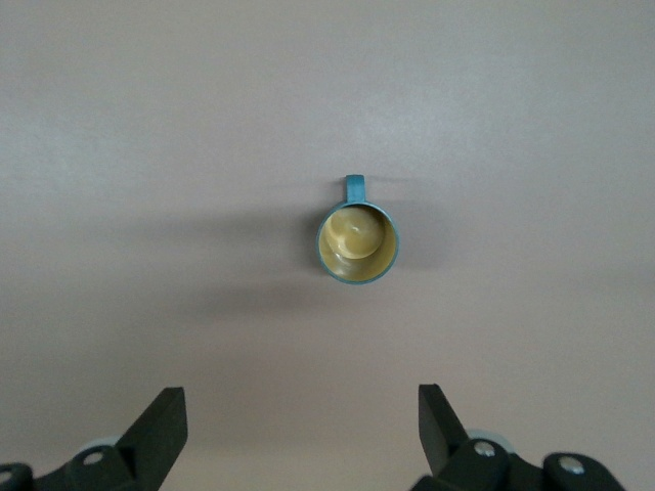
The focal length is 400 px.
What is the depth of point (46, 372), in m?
0.536
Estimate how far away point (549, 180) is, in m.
0.455
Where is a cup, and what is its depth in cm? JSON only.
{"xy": [358, 240], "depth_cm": 47.2}
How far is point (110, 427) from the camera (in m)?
0.547
